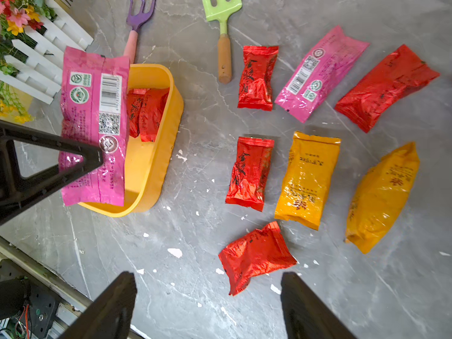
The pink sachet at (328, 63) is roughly 2.4in across.
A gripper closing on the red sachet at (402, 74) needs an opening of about 1.9in.
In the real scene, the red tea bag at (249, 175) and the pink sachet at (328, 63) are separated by 6.9in, point to point.
